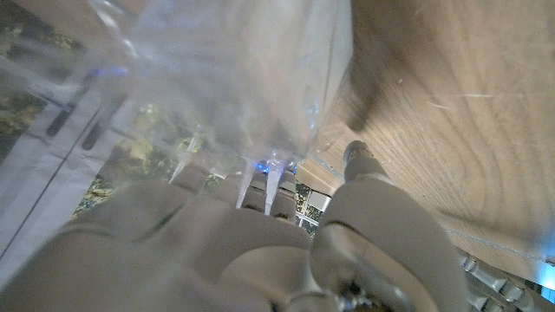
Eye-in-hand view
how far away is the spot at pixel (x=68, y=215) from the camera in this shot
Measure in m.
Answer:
around 0.332 meters
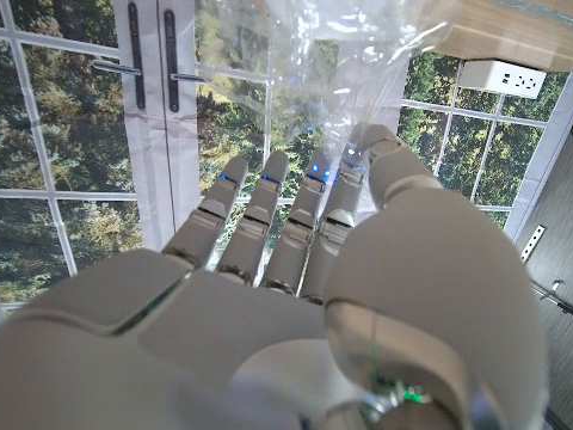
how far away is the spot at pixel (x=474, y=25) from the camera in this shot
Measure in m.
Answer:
around 0.301 meters
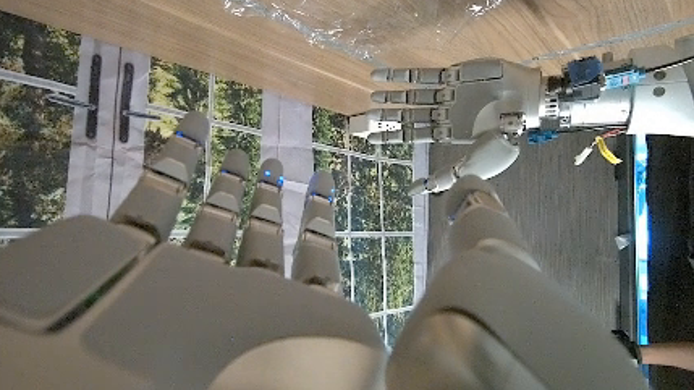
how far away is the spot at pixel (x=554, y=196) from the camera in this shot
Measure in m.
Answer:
around 1.837 meters
